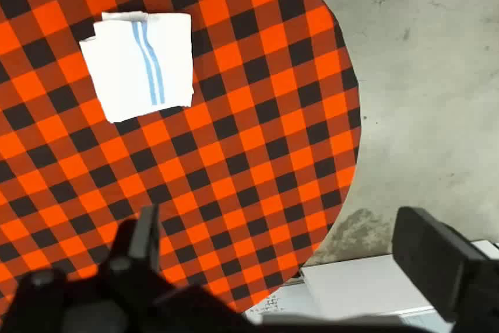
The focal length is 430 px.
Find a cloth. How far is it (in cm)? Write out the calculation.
Location: (138, 50)
Edges: (88, 68), (192, 64)
Span in pixels = sqrt((192 - 88)^2 + (68 - 64)^2) = 104 px
True span ≈ 16.6 cm
Depth = focal length * true span / span in pixels = 430 * 16.6 / 104 = 68.6 cm
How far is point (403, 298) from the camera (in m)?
1.788
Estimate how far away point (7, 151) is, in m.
0.746
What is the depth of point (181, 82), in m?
0.680
